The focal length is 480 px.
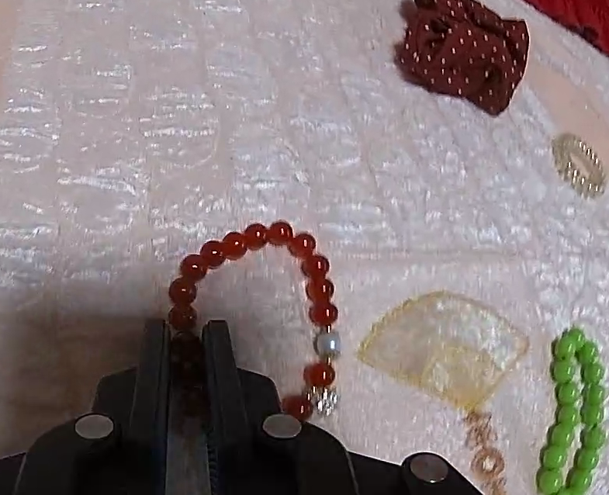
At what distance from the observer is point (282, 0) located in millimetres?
218

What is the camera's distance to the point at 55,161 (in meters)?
0.14

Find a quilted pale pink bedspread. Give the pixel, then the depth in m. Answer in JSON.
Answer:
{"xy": [109, 88], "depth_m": 0.156}

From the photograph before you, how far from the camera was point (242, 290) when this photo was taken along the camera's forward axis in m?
0.14

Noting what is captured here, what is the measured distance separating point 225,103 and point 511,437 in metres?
0.16

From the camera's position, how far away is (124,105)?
155 mm

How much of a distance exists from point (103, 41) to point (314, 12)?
109mm

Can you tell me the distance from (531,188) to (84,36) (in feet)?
0.70

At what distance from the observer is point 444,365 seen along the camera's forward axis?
0.15 meters

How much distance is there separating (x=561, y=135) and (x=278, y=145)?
0.19 meters

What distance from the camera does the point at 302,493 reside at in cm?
6.8

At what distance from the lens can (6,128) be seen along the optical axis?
134 millimetres

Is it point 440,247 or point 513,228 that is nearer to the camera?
point 440,247

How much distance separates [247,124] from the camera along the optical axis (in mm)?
170

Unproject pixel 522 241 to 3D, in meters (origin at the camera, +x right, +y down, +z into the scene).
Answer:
(0.097, -0.001, 0.195)

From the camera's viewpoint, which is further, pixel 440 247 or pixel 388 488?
pixel 440 247

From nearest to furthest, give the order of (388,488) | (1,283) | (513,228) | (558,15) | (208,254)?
1. (388,488)
2. (1,283)
3. (208,254)
4. (513,228)
5. (558,15)

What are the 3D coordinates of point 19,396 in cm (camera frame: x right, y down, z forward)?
(-7.0, 4.0, 10.2)
